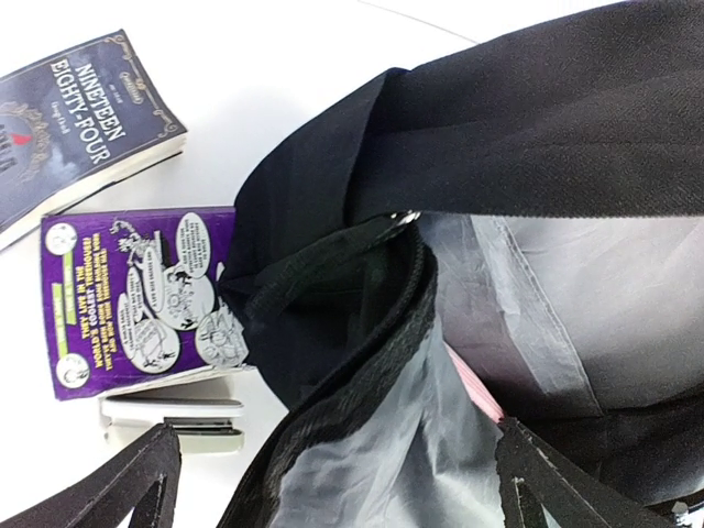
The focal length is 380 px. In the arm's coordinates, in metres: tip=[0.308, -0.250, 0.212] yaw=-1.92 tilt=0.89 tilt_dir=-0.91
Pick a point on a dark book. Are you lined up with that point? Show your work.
Dark book: pixel (86, 121)
Going straight down, the gripper lands at: (196, 387)
Offset right in the picture: about -0.119 m
Offset up in the picture: about 0.189 m
Picture right, in the arm's axes = (cos(yaw), sin(yaw)) = (cos(-1.92), sin(-1.92)) = (-0.342, -0.940)
Picture up, in the arm's axes = (-sin(yaw), cos(yaw)) = (0.940, -0.342)
Move = offset right * picture right + offset up * picture up = -0.119 * (-0.342, -0.940) + 0.189 * (0.940, -0.342) = (0.218, 0.047) m
Target = tip + move = (0.308, -0.250) + (0.218, 0.047) = (0.526, -0.203) m
Length of the move = sqrt(0.218^2 + 0.047^2) = 0.223 m
Lined up (within 0.02 m)? 0.223 >= 0.02, so no
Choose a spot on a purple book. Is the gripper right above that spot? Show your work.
Purple book: pixel (138, 319)
Going straight down, the gripper lands at: (196, 387)
Offset right in the picture: about -0.049 m
Offset up in the picture: about 0.046 m
Picture right, in the arm's axes = (cos(yaw), sin(yaw)) = (cos(-1.92), sin(-1.92)) = (-0.342, -0.940)
Picture up, in the arm's axes = (-sin(yaw), cos(yaw)) = (0.940, -0.342)
Move = offset right * picture right + offset up * picture up = -0.049 * (-0.342, -0.940) + 0.046 * (0.940, -0.342) = (0.060, 0.030) m
Target = tip + move = (0.308, -0.250) + (0.060, 0.030) = (0.368, -0.220) m
Length of the move = sqrt(0.060^2 + 0.030^2) = 0.067 m
Lined up (within 0.02 m)? 0.067 >= 0.02, so no
